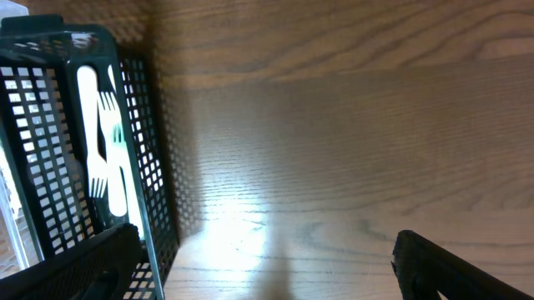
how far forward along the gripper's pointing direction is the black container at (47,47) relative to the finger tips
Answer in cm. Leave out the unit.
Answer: 19.9
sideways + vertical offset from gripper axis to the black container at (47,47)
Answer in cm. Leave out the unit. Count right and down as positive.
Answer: (-20.8, -5.3)
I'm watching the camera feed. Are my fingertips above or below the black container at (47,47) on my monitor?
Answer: below
